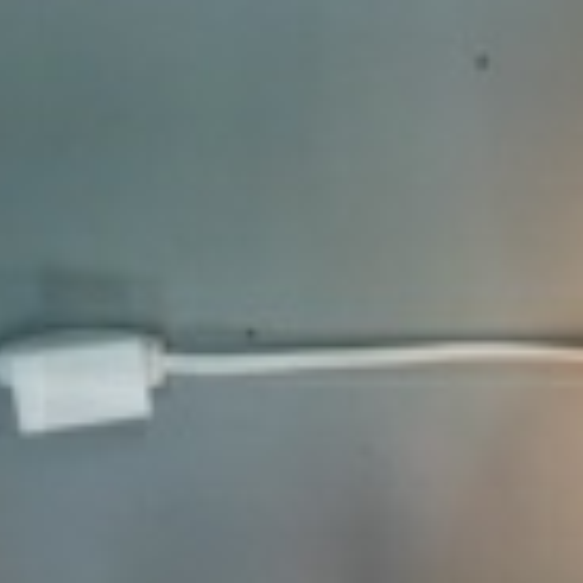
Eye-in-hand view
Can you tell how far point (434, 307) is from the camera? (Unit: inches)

Somewhere near 13.4 in.

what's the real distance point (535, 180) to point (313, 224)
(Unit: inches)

3.0 in

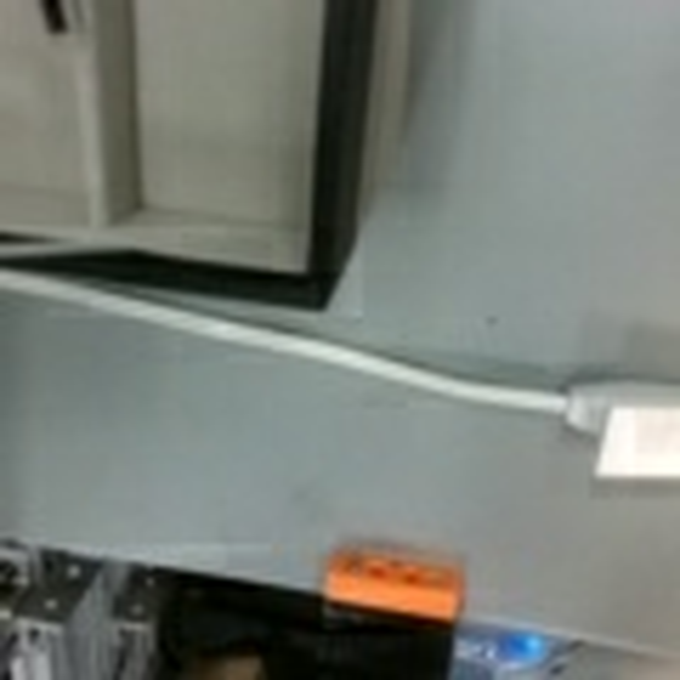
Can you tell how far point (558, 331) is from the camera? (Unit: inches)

Somewhere near 12.4 in.

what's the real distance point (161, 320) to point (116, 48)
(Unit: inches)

5.6 in

